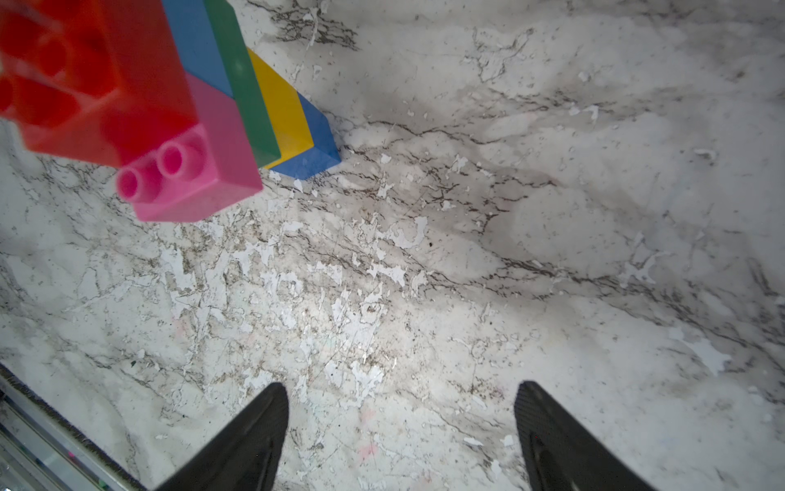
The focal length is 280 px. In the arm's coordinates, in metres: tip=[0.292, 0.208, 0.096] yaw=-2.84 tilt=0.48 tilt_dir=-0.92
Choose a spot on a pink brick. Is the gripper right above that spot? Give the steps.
Pink brick: at (197, 174)
Spot straight below the gripper: (419, 324)
Offset right in the image ≈ -0.047 m
Offset up in the image ≈ 0.067 m
Image right, in the arm's axes = (cos(yaw), sin(yaw)) = (cos(-2.84), sin(-2.84)) = (-0.955, -0.297)
Image up, in the arm's axes = (-sin(yaw), cos(yaw)) = (0.297, -0.955)
Move = offset right × image right + offset up × image up = -0.047 × (-0.955, -0.297) + 0.067 × (0.297, -0.955) = (0.065, -0.050) m
Goal = tip + move = (0.292, 0.208) + (0.065, -0.050) = (0.357, 0.158) m
Length of the move = √(0.065² + (-0.050)²) = 0.082 m
Lined up (within 0.02 m)? 0.082 ≥ 0.02, so no
